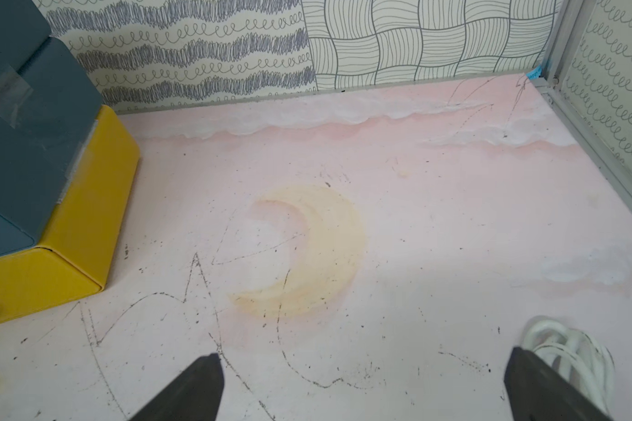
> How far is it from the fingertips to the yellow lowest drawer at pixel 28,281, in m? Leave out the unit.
0.323
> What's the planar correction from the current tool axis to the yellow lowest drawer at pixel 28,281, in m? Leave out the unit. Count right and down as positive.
(-0.280, 0.088)
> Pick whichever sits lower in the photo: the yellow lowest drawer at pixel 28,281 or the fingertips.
the fingertips
